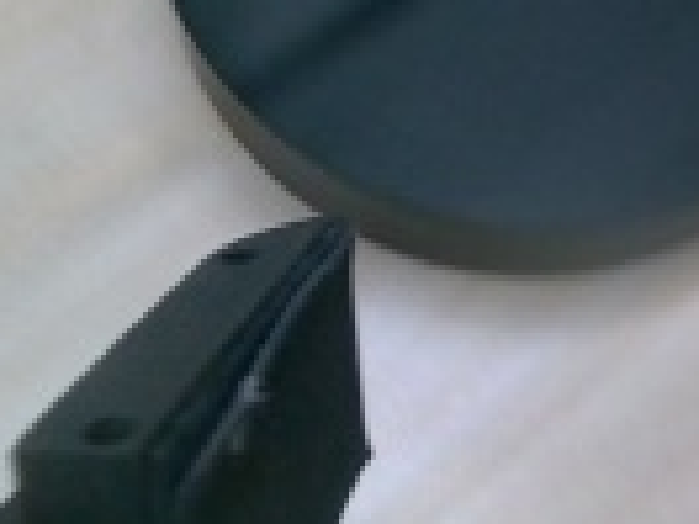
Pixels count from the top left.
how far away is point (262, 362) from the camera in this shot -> 8.1 cm, roughly.
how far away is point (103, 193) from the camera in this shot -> 24.0 cm, roughly.
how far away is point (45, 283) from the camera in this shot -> 23.5 cm, roughly.
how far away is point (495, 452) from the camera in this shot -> 22.1 cm, roughly.
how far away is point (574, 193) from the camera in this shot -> 23.8 cm, roughly.
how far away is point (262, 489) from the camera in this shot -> 8.1 cm, roughly.
